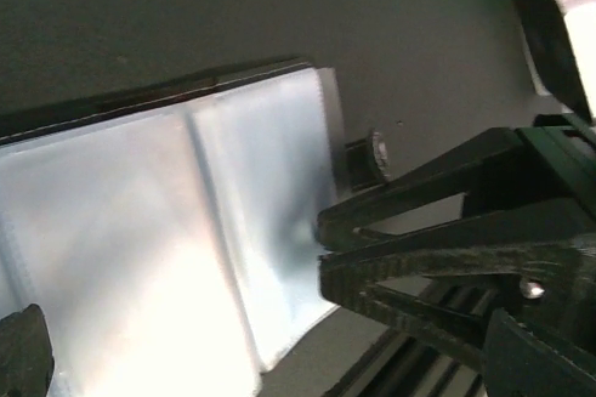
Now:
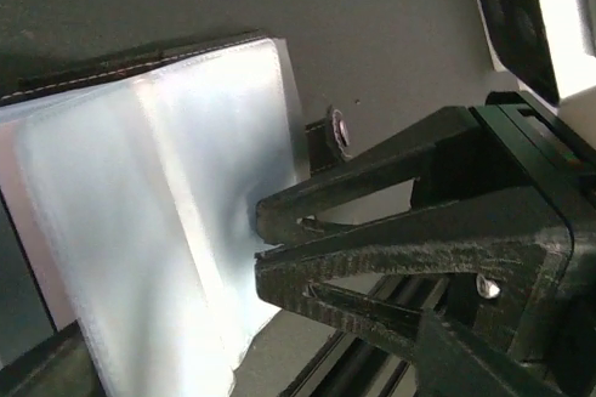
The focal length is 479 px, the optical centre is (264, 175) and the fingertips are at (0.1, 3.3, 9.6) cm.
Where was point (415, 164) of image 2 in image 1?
[463, 179]
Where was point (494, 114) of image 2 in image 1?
[539, 135]
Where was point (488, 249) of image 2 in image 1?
[529, 252]
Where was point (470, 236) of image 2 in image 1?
[513, 240]
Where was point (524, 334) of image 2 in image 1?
[566, 333]
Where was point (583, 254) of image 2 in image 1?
out of view
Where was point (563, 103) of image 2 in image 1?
out of view
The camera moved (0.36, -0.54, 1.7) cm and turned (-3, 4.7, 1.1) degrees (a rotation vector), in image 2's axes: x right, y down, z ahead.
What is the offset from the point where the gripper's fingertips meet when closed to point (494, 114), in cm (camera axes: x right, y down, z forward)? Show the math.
Match in image 1: (539, 135)
Lens distortion: small
With the camera's turn undone = (539, 135) rotated by (3, -4.7, -1.1) degrees = (489, 107)
Parallax in y = 107 - 114 = -7 px, too small to triangulate
Depth by eye ≈ 15.5 cm
Right of the camera = (x - centre x) * depth / focal length = (494 - 264) * 15.5 / 479 = 7.4 cm
Down from the camera = (y - centre y) * depth / focal length = (114 - 175) * 15.5 / 479 = -2.0 cm
From the fingertips = (right, down, depth) - fingertips = (7.4, -2.0, 15.5) - (0.1, 3.3, 9.6) = (7.3, -5.3, 5.9) cm
Between the fingers? no
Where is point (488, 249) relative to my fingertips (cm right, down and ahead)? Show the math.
Match in image 1: (529, 252)
Lens distortion: small
With the camera's turn undone = (529, 252) rotated by (3, -4.7, -1.1) degrees = (479, 219)
Parallax in y = 219 - 249 = -30 px
Pixels from centre = 219 - 175 = 44 px
Depth = (focal length * move down - pixels from centre * move ahead) / parallax = (479 * (-0.54) - 44 * 1.7) / (-30) = (-258.66 - 74.8) / (-30) = -333.46 / (-30) = 11.1 cm
Right of the camera = (x - centre x) * depth / focal length = (488 - 264) * 11.1 / 479 = 5.2 cm
Down from the camera = (y - centre y) * depth / focal length = (249 - 175) * 11.1 / 479 = 1.7 cm
From the fingertips = (right, down, depth) - fingertips = (5.2, 1.7, 11.1) - (0.1, 3.3, 9.6) = (5.1, -1.6, 1.5) cm
Between the fingers? no
